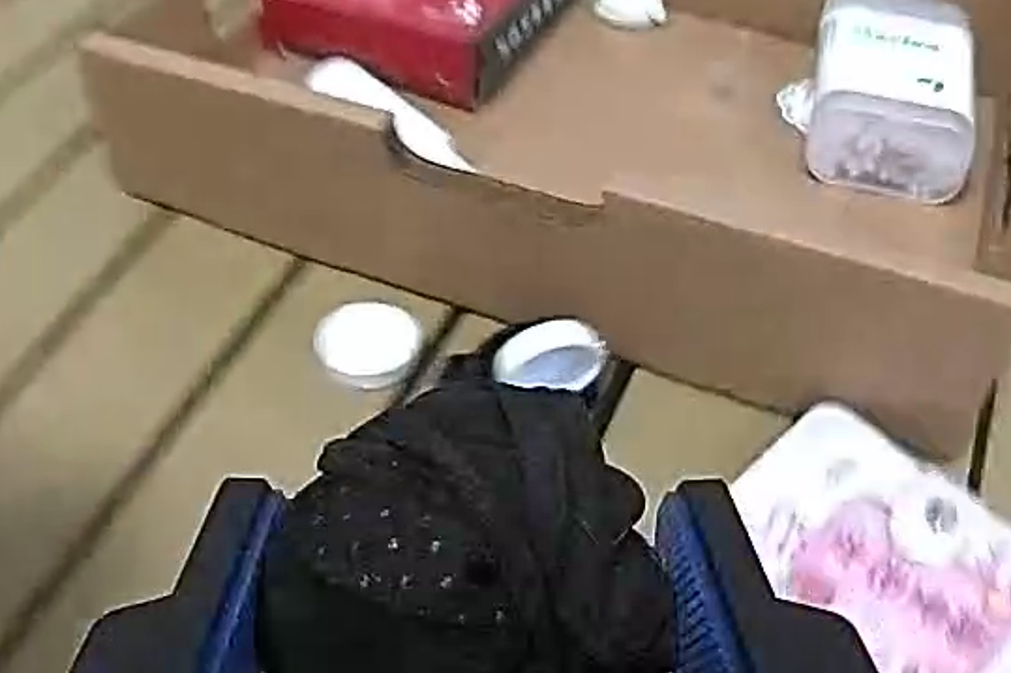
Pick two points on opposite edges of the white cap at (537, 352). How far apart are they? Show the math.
Real size ≈ 3.3 cm
Opposite edges: (494, 346), (608, 362)
Size in pixels = √((608 − 494)² + (362 − 346)²) = 115 px
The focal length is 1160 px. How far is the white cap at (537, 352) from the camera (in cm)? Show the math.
Distance from the camera = focal length × real size ÷ size in pixels = 1160 × 3.3 ÷ 115 = 33.3 cm
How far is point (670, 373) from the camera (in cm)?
35.1
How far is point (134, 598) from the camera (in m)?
0.295
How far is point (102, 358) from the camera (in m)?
0.359
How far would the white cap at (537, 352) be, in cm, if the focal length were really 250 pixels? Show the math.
Distance from the camera = focal length × real size ÷ size in pixels = 250 × 3.3 ÷ 115 = 7.2 cm
